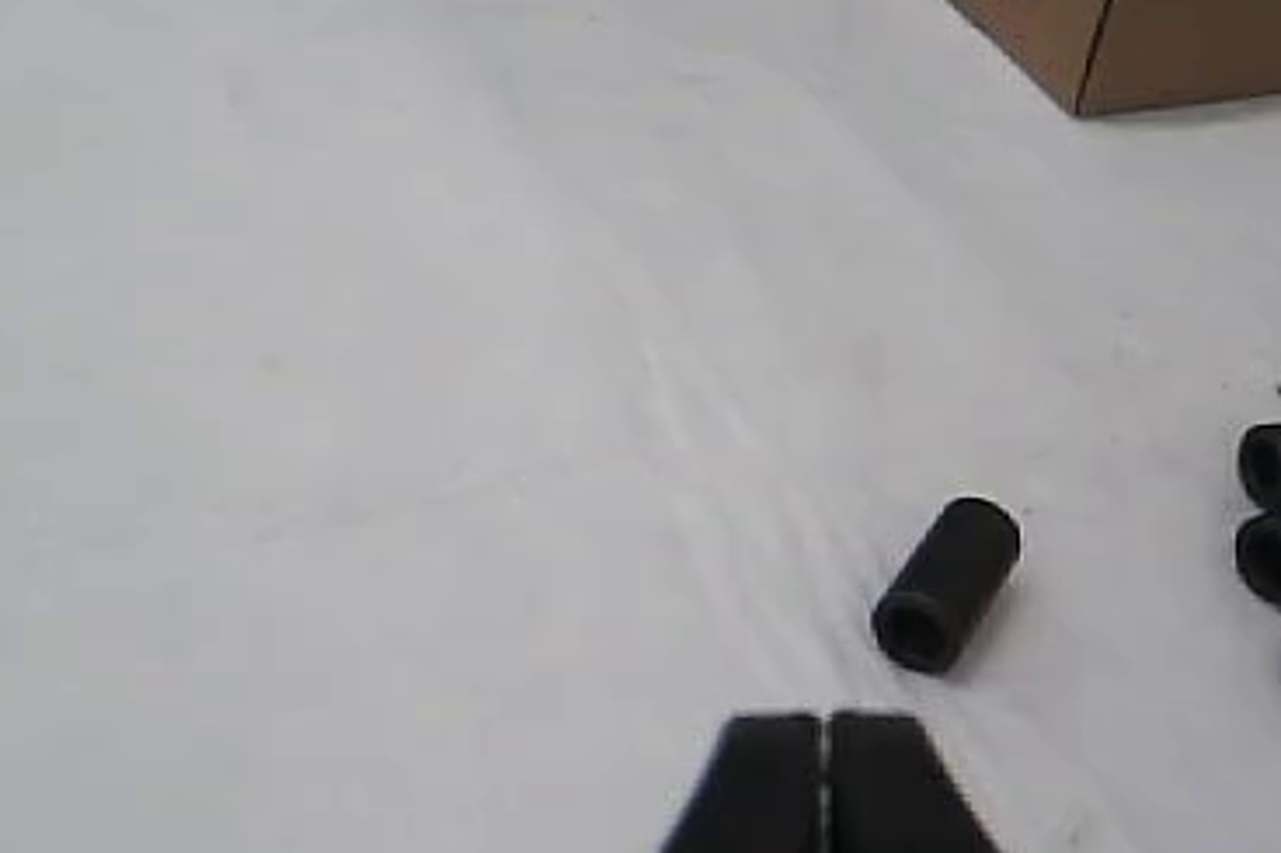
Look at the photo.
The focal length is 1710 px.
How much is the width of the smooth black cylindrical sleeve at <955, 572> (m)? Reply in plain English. Edge to edge, the smooth black cylindrical sleeve at <955, 572> spans 0.016 meters.
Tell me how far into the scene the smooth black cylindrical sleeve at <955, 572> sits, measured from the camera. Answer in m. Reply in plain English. In this image, the depth of the smooth black cylindrical sleeve at <955, 572> is roughly 0.308 meters.
